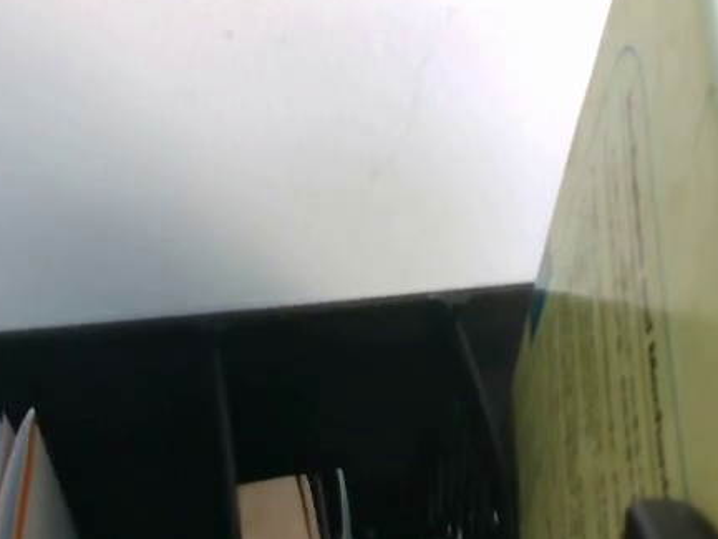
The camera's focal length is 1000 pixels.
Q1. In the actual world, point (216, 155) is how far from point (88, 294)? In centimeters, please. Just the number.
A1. 6.3

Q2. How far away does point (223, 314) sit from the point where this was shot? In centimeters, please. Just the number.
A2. 32.0

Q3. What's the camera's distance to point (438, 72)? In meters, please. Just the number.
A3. 0.288

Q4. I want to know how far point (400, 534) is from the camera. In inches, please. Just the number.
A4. 15.4

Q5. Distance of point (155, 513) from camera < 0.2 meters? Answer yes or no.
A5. No

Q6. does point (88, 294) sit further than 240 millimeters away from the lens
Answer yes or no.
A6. Yes

